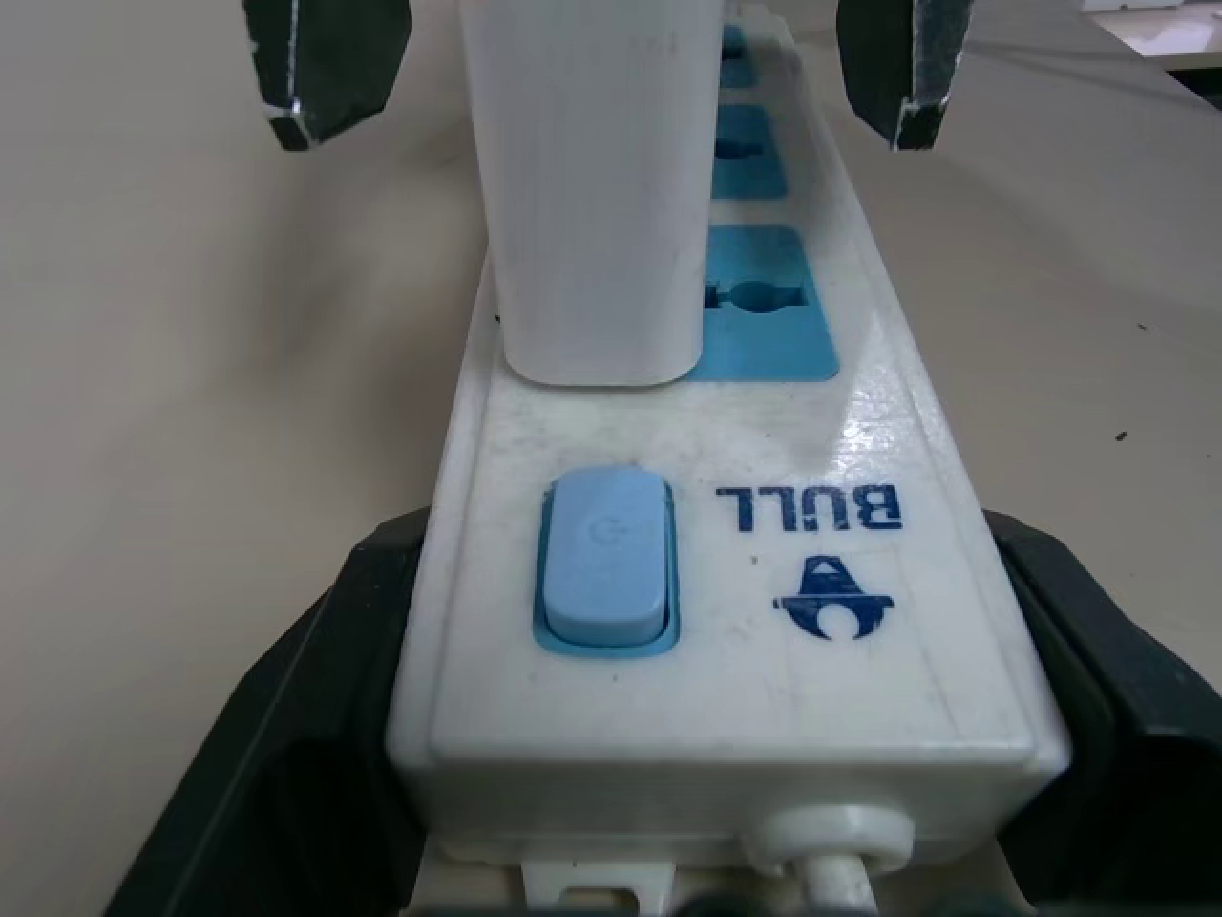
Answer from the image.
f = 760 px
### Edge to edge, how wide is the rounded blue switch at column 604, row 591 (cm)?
1.1 cm

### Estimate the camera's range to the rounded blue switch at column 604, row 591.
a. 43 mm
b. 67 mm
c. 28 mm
b

